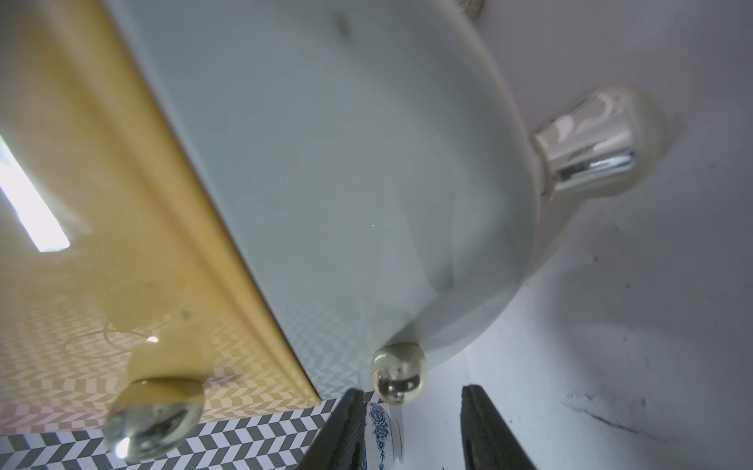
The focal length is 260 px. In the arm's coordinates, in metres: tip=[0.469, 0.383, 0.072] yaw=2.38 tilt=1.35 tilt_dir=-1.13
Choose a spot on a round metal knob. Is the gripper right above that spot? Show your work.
Round metal knob: pixel (398, 361)
Going straight down, the gripper lands at: (399, 394)
Gap right in the image ≈ -0.001 m
Gap up in the image ≈ 0.010 m
Image right, in the arm's axes = (cos(yaw), sin(yaw)) = (cos(2.38), sin(2.38)) = (-0.724, 0.690)
Image up, in the arm's axes = (-sin(yaw), cos(yaw)) = (-0.690, -0.724)
Move = gap right · image right + gap up · image up = -0.001 · (-0.724, 0.690) + 0.010 · (-0.690, -0.724) = (-0.006, -0.008) m
Target = tip + move = (0.469, 0.383) + (-0.006, -0.008) = (0.463, 0.375) m
Distance to move = √((-0.006)² + (-0.008)²) = 0.010 m
Lined up (within 0.02 m)? 0.010 < 0.02, so yes
